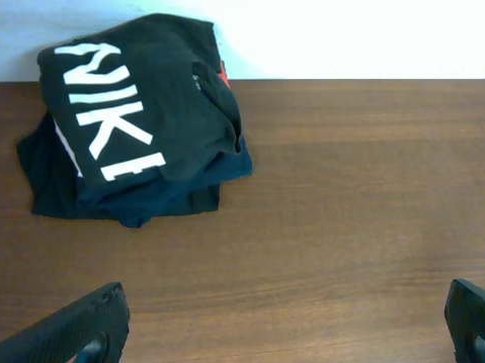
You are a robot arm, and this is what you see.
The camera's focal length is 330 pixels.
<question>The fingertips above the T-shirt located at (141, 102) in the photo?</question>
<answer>No.</answer>
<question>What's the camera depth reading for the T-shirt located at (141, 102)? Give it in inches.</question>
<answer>It's roughly 17.0 inches from the lens.</answer>
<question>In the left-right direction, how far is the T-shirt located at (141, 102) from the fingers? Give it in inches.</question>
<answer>My estimate is 7.7 inches left.</answer>
